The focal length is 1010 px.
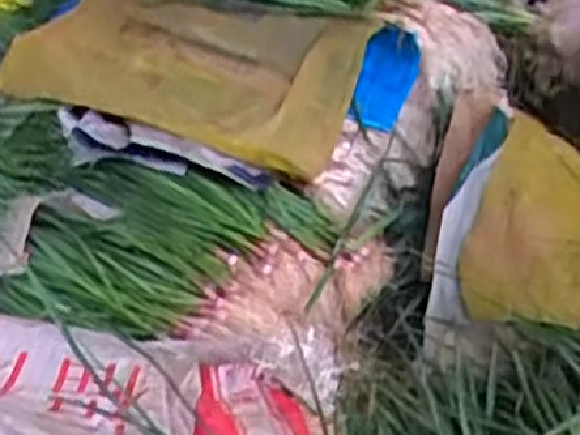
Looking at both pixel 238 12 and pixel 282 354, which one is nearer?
pixel 282 354

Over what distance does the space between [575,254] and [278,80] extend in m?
0.55

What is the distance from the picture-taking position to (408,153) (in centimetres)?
165.1

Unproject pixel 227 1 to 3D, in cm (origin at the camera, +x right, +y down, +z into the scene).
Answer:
(-10.6, -36.9, 172.3)

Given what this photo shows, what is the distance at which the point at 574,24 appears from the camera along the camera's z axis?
2054mm

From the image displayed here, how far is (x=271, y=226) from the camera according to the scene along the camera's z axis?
4.669 feet

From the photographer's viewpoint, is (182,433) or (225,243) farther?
(225,243)

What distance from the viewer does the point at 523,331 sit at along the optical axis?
1238mm

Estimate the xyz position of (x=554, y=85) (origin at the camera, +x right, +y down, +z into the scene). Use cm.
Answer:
(64.7, -32.3, 245.7)

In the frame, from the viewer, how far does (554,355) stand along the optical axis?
1.14 metres

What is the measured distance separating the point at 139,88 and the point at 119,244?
28.9 centimetres

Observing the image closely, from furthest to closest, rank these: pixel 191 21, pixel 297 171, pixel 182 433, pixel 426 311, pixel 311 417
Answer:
pixel 191 21, pixel 297 171, pixel 426 311, pixel 311 417, pixel 182 433

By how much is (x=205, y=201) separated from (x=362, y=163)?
11.69 inches

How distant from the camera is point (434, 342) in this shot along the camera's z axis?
129.5 centimetres

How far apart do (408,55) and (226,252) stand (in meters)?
0.47

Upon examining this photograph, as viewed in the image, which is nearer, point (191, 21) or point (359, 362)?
point (359, 362)

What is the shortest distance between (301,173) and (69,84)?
378 millimetres

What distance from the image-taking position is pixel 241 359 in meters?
1.07

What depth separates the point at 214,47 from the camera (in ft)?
5.33

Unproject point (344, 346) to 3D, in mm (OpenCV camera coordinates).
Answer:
(75, 178, 1385)

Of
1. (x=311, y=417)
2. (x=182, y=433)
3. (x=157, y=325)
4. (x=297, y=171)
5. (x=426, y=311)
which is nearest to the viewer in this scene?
(x=182, y=433)

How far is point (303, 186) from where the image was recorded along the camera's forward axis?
151.1 cm

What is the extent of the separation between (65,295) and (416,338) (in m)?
0.44
